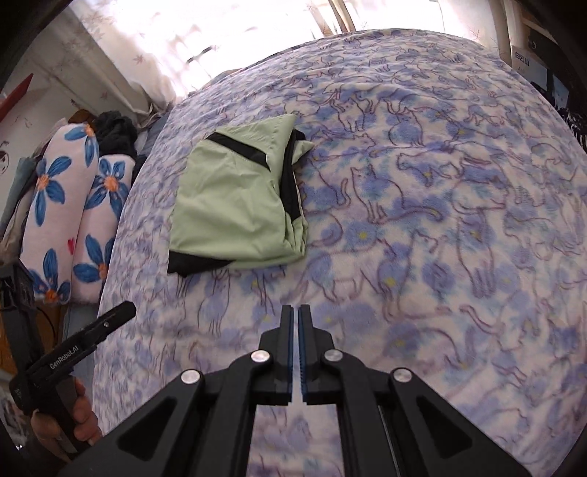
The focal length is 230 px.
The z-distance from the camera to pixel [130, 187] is 0.689 metres.
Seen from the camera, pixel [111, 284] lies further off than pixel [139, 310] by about 0.098 metres.
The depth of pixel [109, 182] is 0.585 metres.
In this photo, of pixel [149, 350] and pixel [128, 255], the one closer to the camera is pixel [149, 350].
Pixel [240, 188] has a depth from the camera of 0.367 metres.
